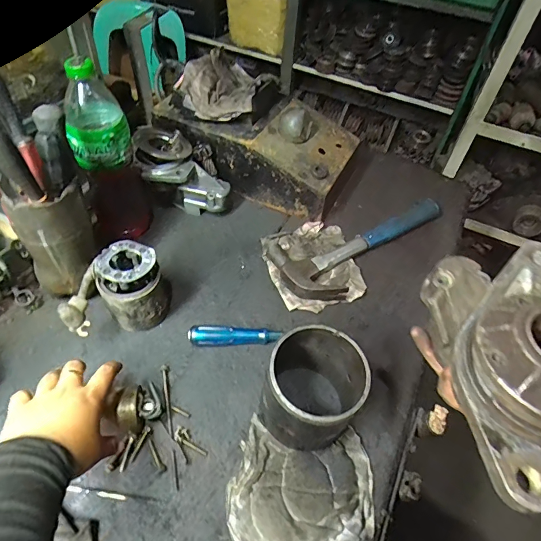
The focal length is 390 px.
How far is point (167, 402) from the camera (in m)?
0.486
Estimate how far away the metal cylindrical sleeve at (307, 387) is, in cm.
45.5
